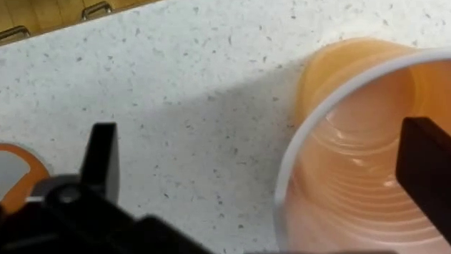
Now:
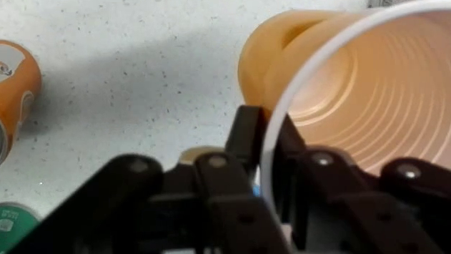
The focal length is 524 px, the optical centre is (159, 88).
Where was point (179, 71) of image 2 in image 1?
[241, 196]
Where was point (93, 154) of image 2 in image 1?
out of view
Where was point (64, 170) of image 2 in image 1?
out of view
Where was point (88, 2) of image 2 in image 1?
[118, 99]
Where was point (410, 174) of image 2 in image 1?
on the gripper
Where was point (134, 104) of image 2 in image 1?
hidden
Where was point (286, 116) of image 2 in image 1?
moved
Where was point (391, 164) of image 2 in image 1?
on the gripper
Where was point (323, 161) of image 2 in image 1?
on the gripper
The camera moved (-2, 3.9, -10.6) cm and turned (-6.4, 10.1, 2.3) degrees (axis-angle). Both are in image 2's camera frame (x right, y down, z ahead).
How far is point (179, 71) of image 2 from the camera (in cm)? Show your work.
Match in image 1: (241, 196)
Lens distortion: small
Corrected for the turn = (241, 196) rotated by (6.4, -10.1, -2.3) degrees = (150, 134)
Parallax in y = 134 - 71 = 63 px
Pixels from centre = 134 - 88 = 46 px
Depth = (focal length * move down - pixels from centre * move ahead) / parallax = (524 * 3.9 - 46 * (-10.6)) / 63 = (2043.6 - (-487.6)) / 63 = 2531.2 / 63 = 40.2 cm
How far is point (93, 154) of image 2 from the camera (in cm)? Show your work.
Match in image 1: out of view, so can't triangulate
Estimated depth ≈ 42.2 cm
